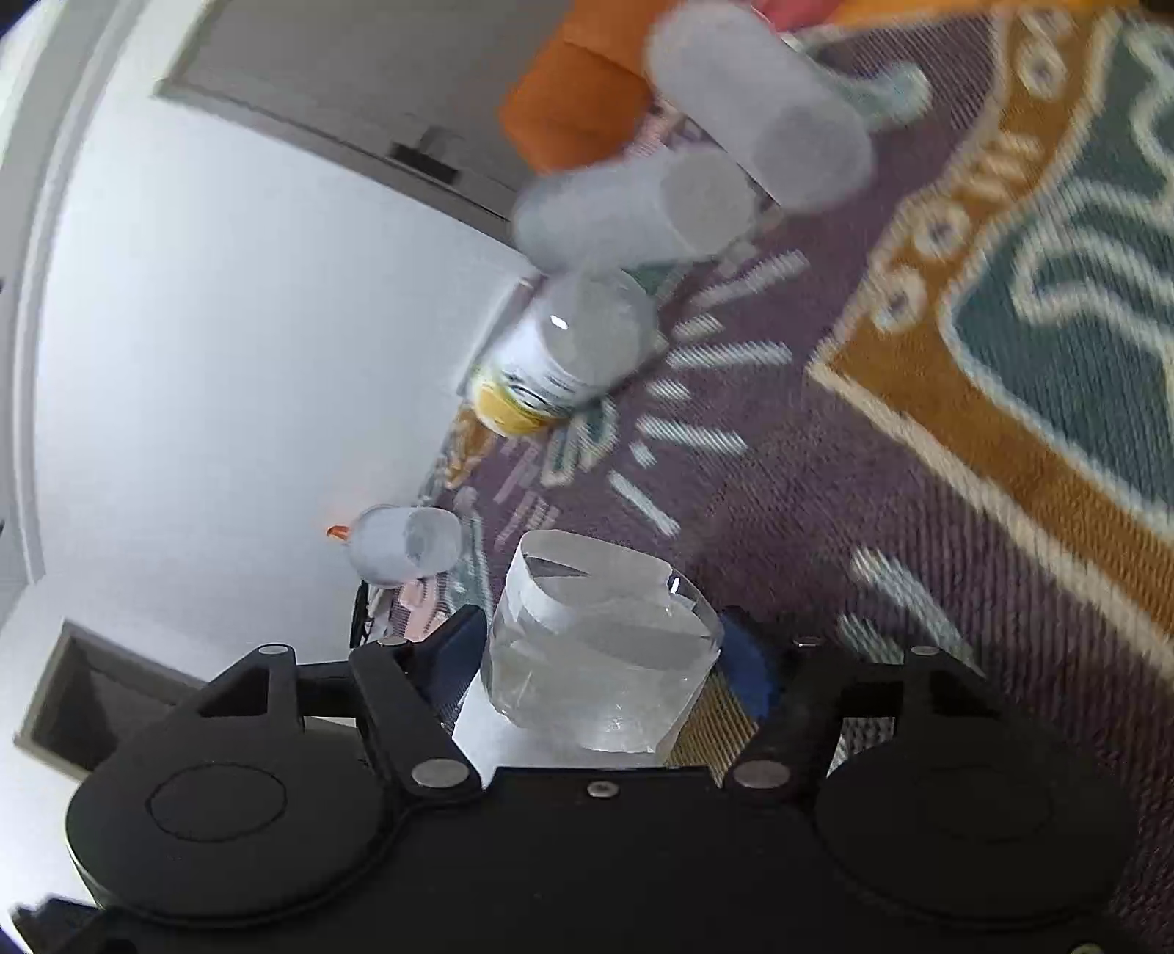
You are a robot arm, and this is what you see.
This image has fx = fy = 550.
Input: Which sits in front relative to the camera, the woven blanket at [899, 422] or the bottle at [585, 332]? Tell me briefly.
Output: Closer: the woven blanket
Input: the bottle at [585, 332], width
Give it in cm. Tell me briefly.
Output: I'd estimate 6.1cm.
